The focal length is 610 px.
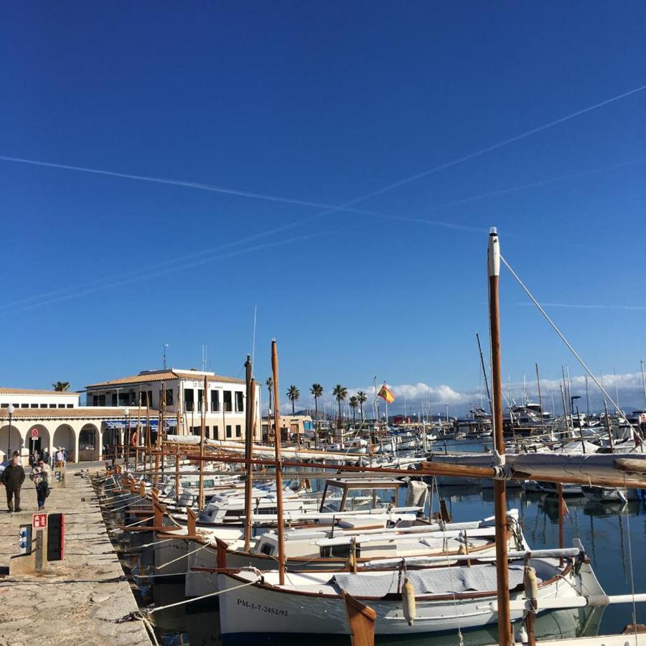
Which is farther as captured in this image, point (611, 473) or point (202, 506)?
point (202, 506)

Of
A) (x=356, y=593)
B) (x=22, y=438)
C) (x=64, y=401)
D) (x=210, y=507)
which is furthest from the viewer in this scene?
(x=64, y=401)

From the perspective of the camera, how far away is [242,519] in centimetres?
2184

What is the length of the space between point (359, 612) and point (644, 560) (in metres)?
20.5

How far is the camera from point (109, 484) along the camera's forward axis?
125 feet

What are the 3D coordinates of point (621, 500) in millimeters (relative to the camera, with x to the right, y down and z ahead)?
(17675, 10503, 36281)

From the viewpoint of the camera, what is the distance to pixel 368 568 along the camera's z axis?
14.2m

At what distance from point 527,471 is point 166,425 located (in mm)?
52364

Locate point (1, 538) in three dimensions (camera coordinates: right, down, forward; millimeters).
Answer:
(-9283, 6233, 17734)

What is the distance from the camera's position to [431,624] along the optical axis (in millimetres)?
13234

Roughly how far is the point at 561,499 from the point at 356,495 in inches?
538

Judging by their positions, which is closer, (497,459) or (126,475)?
(497,459)

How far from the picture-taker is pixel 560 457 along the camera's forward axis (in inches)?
310

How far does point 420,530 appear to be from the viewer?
1809 centimetres

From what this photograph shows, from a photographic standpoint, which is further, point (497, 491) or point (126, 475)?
point (126, 475)

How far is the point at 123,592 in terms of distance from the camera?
12656 millimetres

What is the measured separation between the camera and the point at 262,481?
3962cm

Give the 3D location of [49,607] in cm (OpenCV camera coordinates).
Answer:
(-511, 533, 1148)

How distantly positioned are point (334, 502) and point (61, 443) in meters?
36.7

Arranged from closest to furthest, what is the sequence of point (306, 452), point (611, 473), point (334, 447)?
point (611, 473) → point (306, 452) → point (334, 447)

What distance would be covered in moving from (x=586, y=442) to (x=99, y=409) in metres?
42.9

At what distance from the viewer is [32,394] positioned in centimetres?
5588

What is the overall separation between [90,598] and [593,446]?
43.8 meters
